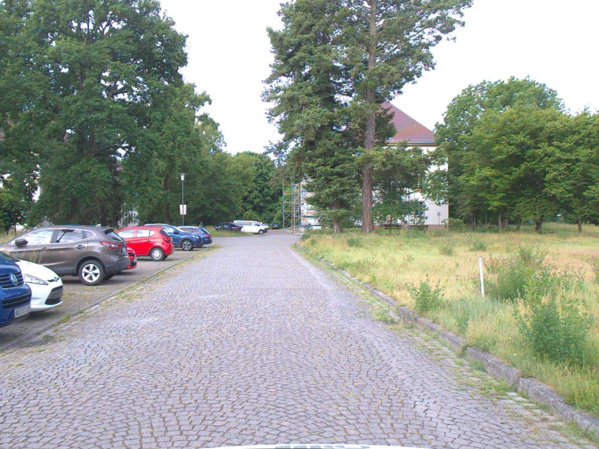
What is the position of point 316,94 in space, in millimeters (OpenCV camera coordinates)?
(1401, -10251, 49937)

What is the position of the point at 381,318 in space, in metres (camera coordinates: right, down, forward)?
(1.43, 1.56, 10.58)

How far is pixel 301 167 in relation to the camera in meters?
50.5

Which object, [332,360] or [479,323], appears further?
[479,323]

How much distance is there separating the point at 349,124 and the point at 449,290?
41.4m

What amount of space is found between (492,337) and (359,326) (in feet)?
8.14

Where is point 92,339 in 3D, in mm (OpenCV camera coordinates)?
(-2955, 1576, 8609)

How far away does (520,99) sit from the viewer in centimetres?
6711

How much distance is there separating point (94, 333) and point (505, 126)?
171 ft

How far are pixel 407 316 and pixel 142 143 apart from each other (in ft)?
157

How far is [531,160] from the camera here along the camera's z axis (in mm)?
54167

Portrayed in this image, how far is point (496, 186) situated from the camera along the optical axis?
56.5m

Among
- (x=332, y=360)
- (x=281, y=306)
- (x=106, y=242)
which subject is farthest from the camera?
(x=106, y=242)

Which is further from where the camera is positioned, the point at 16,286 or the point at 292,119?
the point at 292,119

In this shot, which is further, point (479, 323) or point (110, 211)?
point (110, 211)

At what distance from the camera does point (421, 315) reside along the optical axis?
979 centimetres

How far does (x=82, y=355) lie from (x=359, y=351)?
3397mm

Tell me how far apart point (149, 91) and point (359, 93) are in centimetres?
2104

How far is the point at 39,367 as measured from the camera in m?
6.88

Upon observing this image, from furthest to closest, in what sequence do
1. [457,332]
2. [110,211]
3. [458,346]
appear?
[110,211] → [457,332] → [458,346]

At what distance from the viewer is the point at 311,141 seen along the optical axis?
51008mm

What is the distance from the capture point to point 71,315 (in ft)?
36.0

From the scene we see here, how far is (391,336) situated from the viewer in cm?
858
